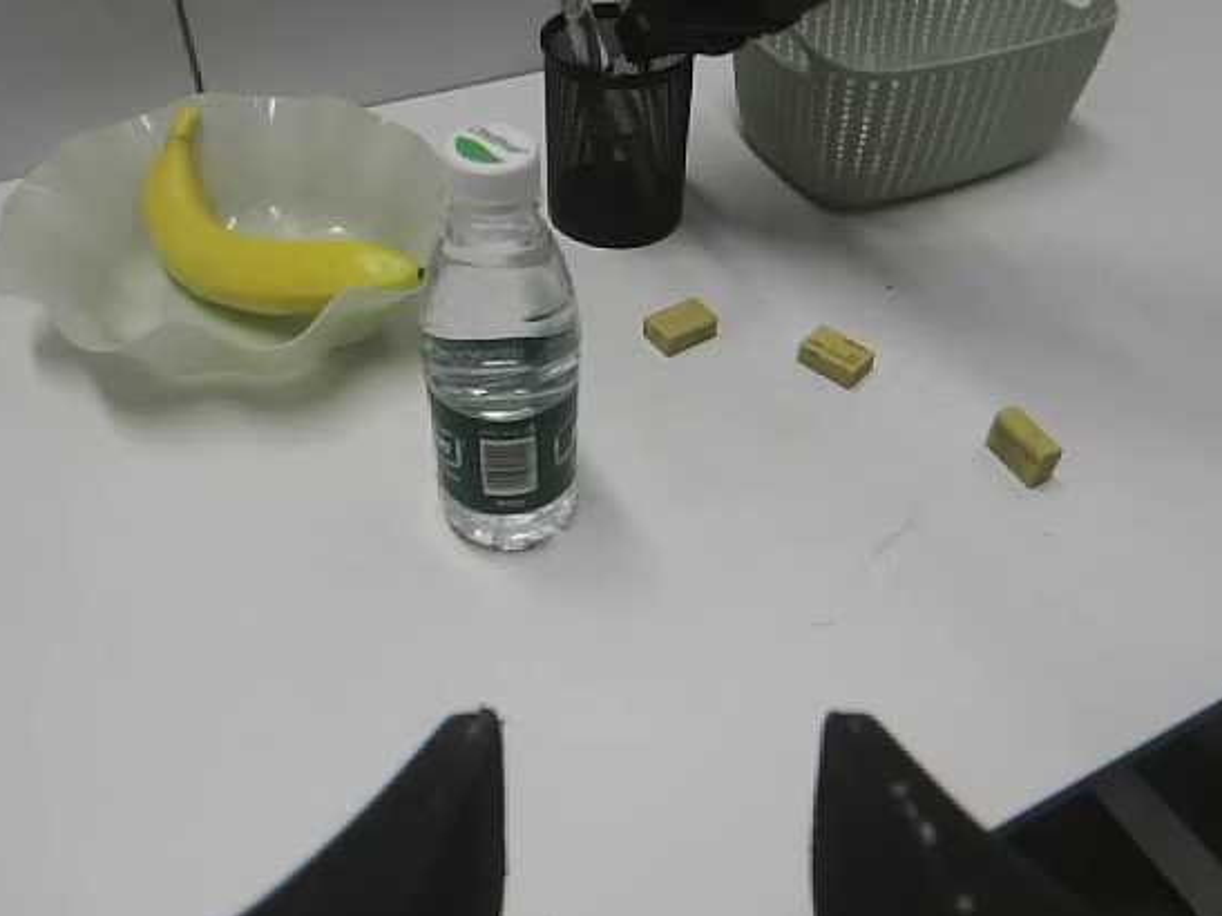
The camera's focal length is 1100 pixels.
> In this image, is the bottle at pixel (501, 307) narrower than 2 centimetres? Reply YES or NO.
NO.
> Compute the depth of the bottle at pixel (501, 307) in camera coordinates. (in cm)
36.1
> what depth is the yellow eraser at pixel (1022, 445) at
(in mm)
484
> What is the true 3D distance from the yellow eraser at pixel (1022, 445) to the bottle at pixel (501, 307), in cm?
25.0
